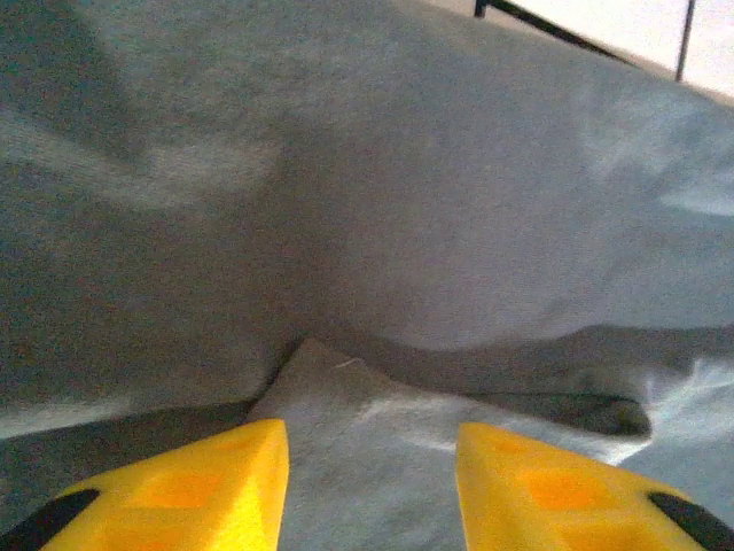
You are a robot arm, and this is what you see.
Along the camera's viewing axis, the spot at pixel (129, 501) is 6.2 centimeters out.
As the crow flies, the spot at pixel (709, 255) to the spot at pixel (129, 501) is 22.9 centimeters.
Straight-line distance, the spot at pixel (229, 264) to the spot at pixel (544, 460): 7.5 centimeters.
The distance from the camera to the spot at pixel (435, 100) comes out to 12.5 centimeters.
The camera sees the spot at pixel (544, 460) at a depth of 7.3 centimeters.
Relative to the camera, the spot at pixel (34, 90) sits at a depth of 8.5 centimeters.
